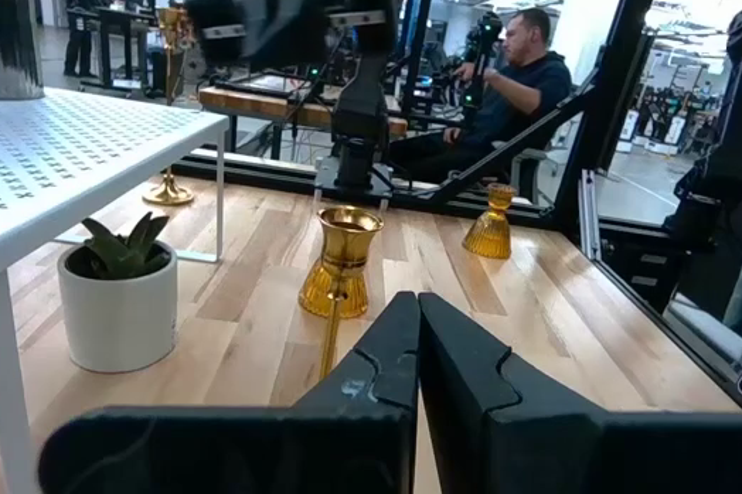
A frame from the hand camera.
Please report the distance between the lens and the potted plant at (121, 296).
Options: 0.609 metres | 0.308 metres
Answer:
0.308 metres
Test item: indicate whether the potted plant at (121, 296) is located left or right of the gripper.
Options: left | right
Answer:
left
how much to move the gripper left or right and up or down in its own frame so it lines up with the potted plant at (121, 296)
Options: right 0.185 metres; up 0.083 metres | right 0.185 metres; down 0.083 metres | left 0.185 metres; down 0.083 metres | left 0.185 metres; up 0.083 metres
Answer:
left 0.185 metres; down 0.083 metres
